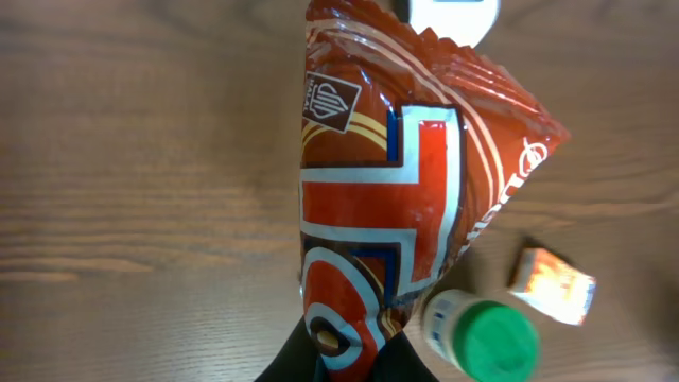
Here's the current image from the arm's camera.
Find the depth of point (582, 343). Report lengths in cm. Close to 37.7 cm.
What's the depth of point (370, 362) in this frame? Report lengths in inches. The depth is 2.4 in.
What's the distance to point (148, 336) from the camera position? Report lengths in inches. Around 11.7 in.
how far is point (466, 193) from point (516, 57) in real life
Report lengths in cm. Around 41.7 cm.
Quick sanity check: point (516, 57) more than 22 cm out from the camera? yes
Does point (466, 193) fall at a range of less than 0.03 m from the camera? no
